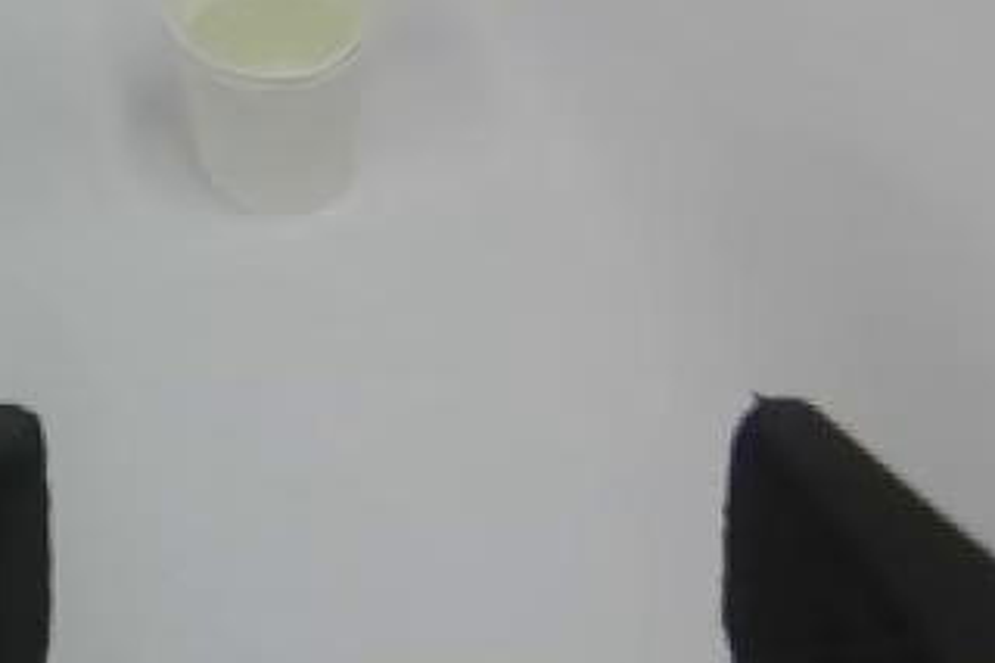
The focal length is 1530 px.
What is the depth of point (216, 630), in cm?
42.5
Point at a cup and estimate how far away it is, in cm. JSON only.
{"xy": [268, 1], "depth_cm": 50.6}
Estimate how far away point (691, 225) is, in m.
0.52
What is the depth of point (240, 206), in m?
0.52
